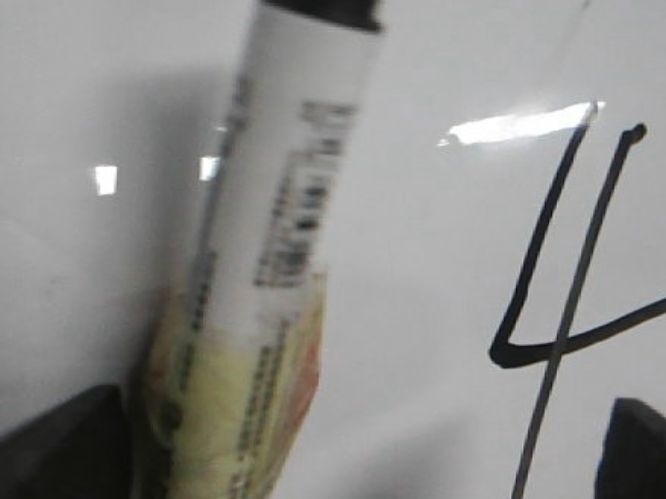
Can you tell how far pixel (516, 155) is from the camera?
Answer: That's 13.1 centimetres.
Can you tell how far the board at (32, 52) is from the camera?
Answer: That's 9.5 centimetres.
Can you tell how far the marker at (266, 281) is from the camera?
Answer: That's 8.4 centimetres.
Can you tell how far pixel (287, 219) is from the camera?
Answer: That's 8.3 centimetres.
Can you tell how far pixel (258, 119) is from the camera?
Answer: That's 8.2 centimetres.
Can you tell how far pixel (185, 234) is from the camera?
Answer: That's 10.6 centimetres.
